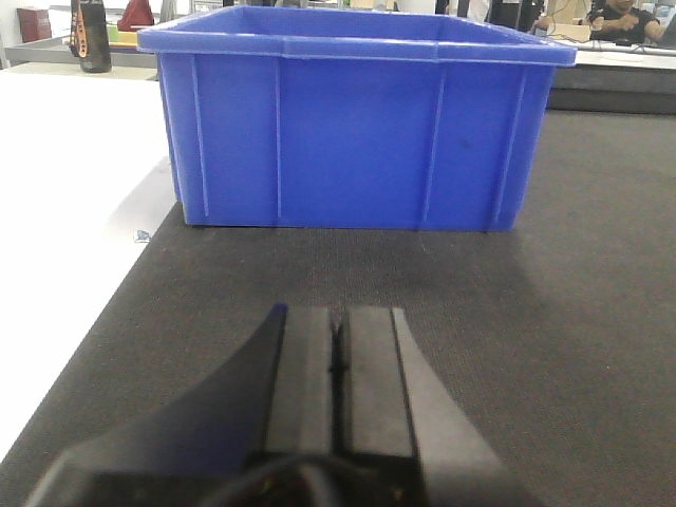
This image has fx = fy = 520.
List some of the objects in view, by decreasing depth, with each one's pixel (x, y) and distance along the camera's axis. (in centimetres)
1. black bottle: [94, 54]; 126.3 cm
2. blue plastic bin: [276, 116]; 43.8 cm

